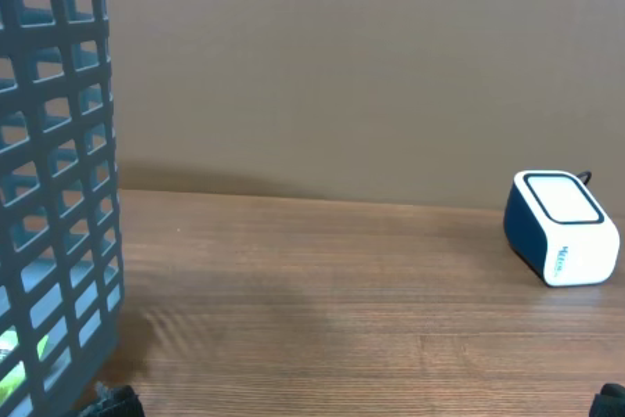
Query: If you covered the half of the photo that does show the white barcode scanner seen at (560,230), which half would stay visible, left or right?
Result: left
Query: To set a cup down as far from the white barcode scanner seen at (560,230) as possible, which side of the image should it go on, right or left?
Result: left
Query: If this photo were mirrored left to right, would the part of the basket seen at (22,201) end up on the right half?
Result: yes
